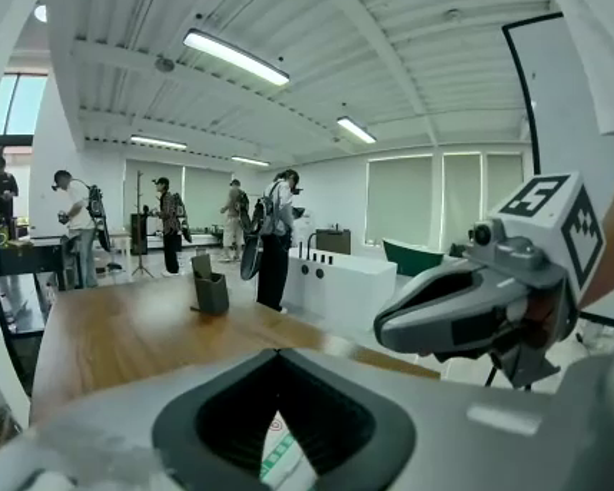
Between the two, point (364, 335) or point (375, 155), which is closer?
point (364, 335)

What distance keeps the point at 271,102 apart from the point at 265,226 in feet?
7.301

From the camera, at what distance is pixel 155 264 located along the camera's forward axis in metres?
3.636

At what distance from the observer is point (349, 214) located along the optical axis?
5.074 metres

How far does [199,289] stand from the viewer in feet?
1.789

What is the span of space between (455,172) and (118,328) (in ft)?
16.706

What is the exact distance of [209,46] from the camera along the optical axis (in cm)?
132.9

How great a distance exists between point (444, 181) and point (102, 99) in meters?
6.346

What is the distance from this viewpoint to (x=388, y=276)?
7.335 ft

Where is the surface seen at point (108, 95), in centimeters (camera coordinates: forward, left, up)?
(205.8, 299.5, 238.6)

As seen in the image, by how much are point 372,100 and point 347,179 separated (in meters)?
2.210

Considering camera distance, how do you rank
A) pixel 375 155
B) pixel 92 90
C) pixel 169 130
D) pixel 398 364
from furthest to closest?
pixel 375 155 → pixel 169 130 → pixel 92 90 → pixel 398 364

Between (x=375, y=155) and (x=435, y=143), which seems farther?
(x=375, y=155)

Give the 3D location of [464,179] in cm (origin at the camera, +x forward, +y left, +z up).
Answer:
(374.8, -307.5, 122.3)

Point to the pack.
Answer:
(286, 464)

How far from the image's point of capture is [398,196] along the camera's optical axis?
453.4 cm

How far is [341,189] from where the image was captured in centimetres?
512.2

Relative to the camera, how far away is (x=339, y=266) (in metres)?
2.162
